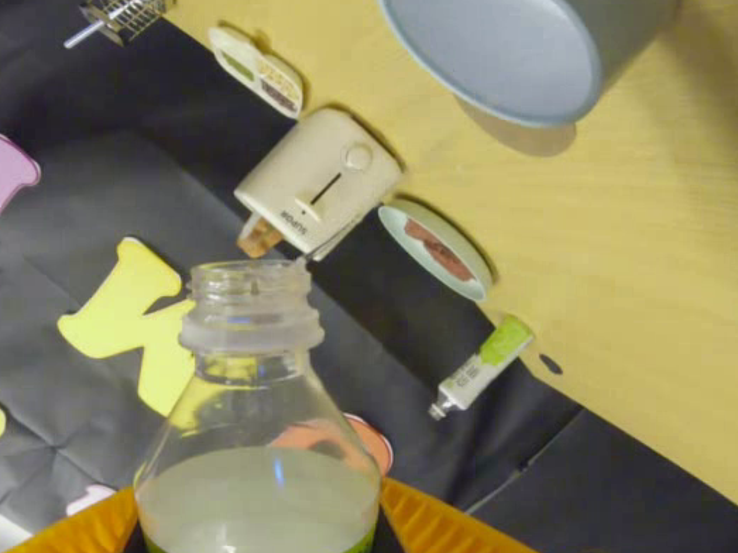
Operator: How far does the white toaster at (316, 181) lie from the point of view of this shot?
Robot: 0.464 m from the camera.
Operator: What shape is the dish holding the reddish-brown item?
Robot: A long, narrow oval
Operator: Less than 0.3 m between the lens and the small green-and-white tube at (479, 368)? (Y/N)
Robot: N
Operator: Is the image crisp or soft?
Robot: Somewhat soft and grainy
Operator: Which is the more faraway one, point (271, 545) or point (604, 501)?
Robot: That would be point (604, 501).
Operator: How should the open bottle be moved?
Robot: Keep it upright to avoid spilling
Operator: At what distance from the camera does point (74, 356) appear?
Robot: That's 0.768 m.
